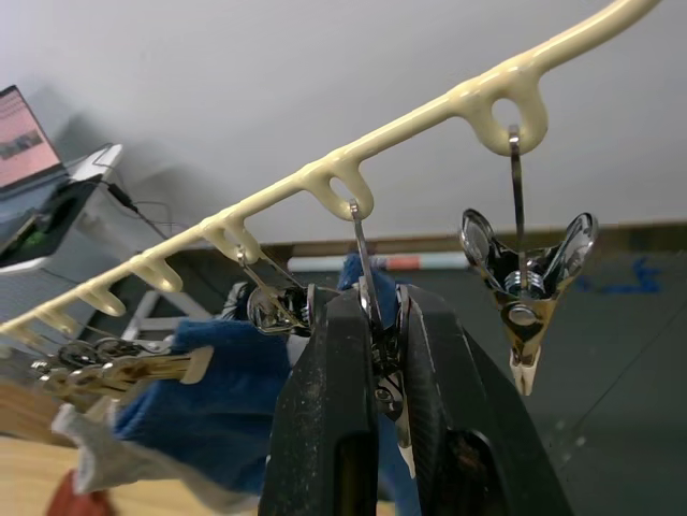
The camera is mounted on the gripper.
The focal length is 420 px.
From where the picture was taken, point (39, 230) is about 0.95 m away.
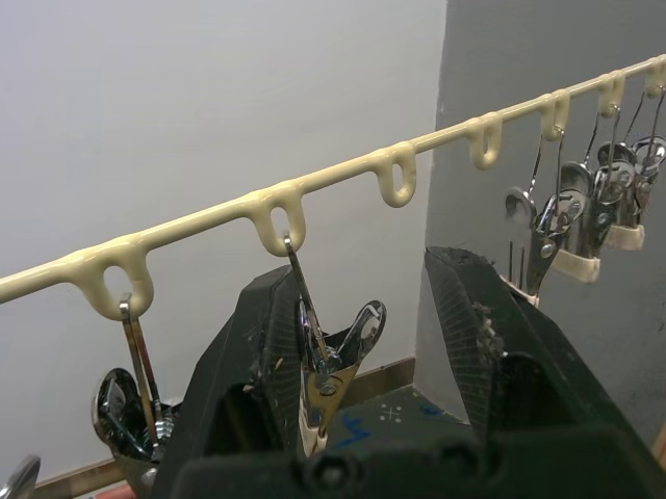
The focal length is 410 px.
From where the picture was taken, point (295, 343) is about 0.09 m away.
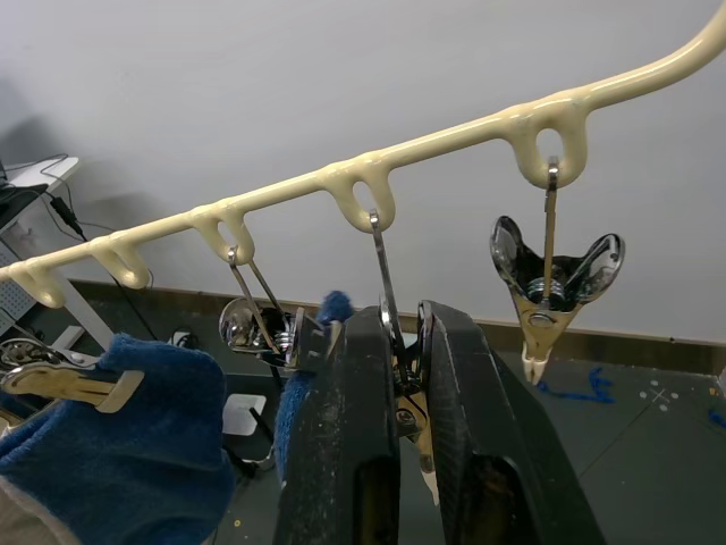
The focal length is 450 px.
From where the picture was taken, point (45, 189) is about 0.93 m away.
